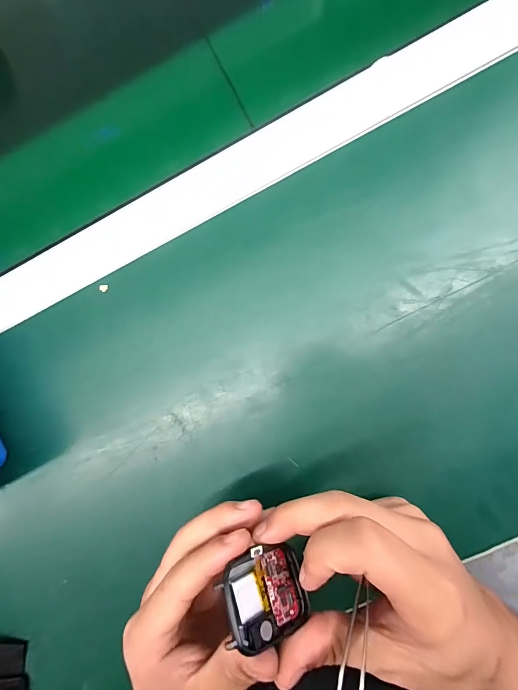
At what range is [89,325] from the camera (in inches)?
10.74

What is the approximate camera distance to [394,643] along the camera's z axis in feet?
0.52

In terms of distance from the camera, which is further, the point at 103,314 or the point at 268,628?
the point at 103,314

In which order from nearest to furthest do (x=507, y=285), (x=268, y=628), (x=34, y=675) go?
1. (x=268, y=628)
2. (x=507, y=285)
3. (x=34, y=675)

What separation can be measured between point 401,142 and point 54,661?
476mm

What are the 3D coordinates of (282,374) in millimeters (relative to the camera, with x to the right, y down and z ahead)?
(17, 22, 252)

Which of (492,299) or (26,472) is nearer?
(492,299)

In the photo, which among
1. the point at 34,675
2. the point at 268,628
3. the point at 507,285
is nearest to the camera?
the point at 268,628

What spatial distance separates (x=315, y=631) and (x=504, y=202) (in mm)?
289

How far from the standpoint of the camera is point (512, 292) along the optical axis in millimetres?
236

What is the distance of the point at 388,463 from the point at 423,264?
0.14 metres

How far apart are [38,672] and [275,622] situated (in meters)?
0.23

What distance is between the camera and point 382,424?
0.785ft

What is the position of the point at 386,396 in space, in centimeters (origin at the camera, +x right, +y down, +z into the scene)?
(9.0, 3.7, 24.0)

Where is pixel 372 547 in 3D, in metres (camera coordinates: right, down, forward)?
(0.048, 0.086, 0.144)

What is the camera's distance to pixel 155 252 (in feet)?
0.88

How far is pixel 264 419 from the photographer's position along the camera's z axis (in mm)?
253

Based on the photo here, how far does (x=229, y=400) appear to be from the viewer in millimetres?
256

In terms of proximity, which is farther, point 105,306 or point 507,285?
point 105,306

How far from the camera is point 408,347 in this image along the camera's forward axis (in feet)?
0.78

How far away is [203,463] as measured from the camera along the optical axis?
0.833 feet

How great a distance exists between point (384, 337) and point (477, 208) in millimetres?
113

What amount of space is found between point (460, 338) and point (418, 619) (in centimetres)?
17.2
